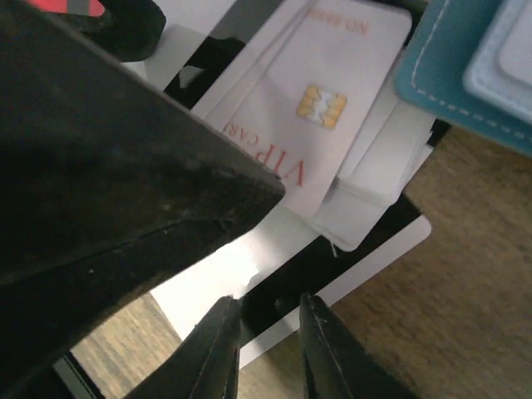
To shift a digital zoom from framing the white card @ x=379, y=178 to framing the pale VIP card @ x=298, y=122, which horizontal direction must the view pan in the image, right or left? Left.
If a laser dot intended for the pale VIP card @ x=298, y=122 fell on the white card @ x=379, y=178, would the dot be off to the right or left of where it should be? Right.
